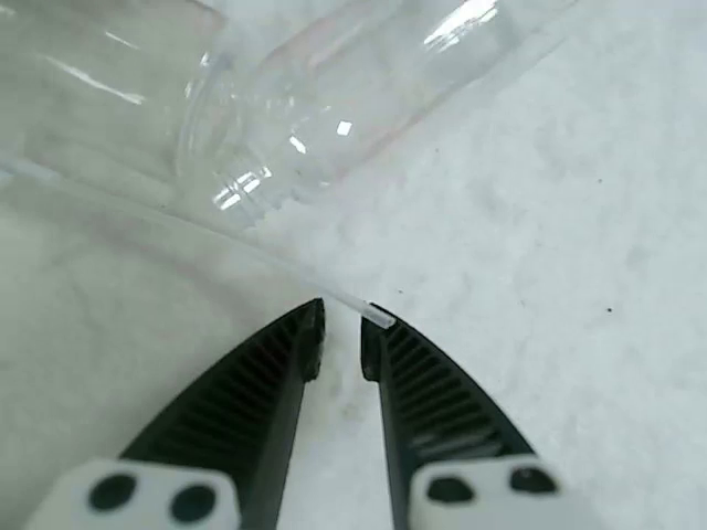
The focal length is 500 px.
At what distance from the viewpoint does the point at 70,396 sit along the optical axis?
0.140m

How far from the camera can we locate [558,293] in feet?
0.526

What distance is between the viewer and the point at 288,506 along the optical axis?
14.4 centimetres

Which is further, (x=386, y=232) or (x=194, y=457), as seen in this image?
(x=386, y=232)

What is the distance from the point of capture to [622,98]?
17.3 centimetres

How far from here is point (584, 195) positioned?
6.51 inches

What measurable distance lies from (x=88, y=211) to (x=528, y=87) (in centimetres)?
14.6

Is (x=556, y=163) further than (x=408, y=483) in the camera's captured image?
Yes

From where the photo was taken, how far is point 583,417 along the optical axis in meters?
0.157

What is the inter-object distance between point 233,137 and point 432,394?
0.100 meters

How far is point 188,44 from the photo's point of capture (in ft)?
0.520

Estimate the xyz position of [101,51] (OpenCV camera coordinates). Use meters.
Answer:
(-0.081, -0.066, 0.154)

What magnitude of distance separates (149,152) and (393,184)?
2.96 inches

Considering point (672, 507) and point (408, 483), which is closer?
point (408, 483)

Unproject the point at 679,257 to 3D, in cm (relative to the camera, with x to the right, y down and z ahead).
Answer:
(10.5, -0.3, 16.6)

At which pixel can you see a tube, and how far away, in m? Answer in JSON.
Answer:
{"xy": [376, 315], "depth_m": 0.140}

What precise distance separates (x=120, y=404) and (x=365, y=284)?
3.07 inches

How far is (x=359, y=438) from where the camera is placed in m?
0.149
